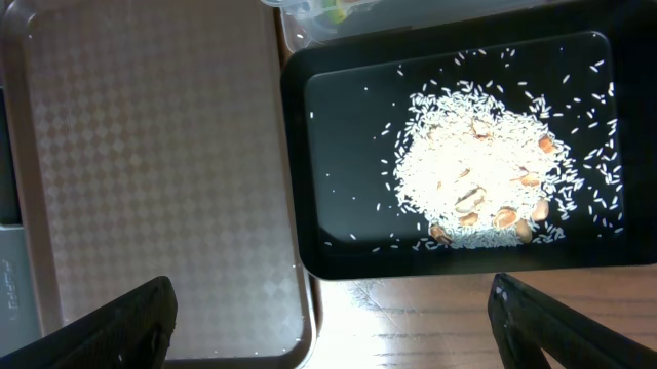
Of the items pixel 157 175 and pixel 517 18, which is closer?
pixel 517 18

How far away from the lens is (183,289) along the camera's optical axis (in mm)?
334

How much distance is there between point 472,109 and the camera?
274 millimetres

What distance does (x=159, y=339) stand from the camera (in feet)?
0.288

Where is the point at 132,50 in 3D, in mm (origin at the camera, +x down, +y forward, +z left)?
(-133, 330, 193)

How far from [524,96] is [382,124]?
11.5 cm

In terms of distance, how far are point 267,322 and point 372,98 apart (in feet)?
0.755

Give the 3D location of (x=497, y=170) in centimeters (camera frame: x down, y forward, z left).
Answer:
(-1.0, 27.2, -14.1)

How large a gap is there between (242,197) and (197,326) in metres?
0.141

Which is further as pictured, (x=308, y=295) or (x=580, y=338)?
(x=308, y=295)

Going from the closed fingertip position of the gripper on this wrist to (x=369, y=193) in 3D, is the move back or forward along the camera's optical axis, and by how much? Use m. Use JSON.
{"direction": "forward", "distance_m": 0.200}

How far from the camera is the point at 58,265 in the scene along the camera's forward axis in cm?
35.7

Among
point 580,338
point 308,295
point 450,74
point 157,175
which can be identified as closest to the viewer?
point 580,338

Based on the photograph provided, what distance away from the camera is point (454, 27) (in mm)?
250

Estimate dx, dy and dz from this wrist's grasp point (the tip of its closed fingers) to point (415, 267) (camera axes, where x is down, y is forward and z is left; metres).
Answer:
(0.033, 0.173, -0.072)

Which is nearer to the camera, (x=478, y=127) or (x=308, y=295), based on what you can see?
(x=478, y=127)

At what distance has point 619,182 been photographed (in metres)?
0.258

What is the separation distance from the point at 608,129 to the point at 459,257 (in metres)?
0.152

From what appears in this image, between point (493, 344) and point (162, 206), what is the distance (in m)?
0.333

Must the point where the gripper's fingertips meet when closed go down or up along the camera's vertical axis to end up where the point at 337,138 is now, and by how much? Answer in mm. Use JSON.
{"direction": "up", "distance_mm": 74}

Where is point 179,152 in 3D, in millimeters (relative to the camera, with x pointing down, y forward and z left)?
(-30, 327, 144)

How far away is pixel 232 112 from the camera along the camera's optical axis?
1.033ft

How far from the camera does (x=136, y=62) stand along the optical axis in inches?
13.02

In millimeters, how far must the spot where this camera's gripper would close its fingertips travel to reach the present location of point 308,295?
225

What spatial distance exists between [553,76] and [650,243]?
142 mm

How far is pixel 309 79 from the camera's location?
29.8 cm

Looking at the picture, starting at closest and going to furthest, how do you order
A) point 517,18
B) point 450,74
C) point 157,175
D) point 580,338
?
point 580,338
point 517,18
point 450,74
point 157,175
